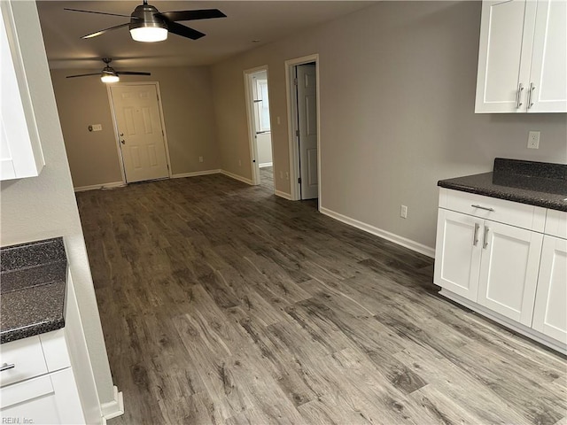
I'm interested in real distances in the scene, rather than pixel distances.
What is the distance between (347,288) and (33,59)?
2.46 meters

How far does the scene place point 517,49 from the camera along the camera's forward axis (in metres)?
2.21

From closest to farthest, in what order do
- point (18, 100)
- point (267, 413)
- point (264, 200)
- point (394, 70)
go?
point (18, 100)
point (267, 413)
point (394, 70)
point (264, 200)

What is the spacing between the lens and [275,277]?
3225 mm

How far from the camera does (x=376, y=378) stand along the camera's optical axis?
1.99 m

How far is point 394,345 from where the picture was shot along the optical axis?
7.38ft

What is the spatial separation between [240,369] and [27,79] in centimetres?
174

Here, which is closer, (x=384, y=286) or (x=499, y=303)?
(x=499, y=303)

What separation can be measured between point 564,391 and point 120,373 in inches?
93.4

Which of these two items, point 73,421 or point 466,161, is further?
point 466,161

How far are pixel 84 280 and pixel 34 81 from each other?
84cm

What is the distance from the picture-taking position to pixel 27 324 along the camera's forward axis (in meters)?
1.07

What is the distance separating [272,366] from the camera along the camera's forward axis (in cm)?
213

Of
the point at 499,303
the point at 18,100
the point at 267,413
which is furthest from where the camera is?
the point at 499,303

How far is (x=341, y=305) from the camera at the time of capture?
8.92ft

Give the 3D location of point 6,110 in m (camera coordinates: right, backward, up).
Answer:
(-0.81, -1.08, 0.30)

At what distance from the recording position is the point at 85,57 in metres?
5.86

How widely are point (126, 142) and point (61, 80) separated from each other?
1561 mm

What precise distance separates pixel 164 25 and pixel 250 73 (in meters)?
3.91

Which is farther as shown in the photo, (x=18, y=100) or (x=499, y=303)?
(x=499, y=303)

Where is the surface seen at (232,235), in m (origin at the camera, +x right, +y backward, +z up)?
(-0.60, -4.34, -0.28)

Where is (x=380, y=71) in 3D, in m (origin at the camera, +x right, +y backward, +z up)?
(0.97, -3.67, 1.42)

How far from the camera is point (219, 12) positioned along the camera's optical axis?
8.57ft
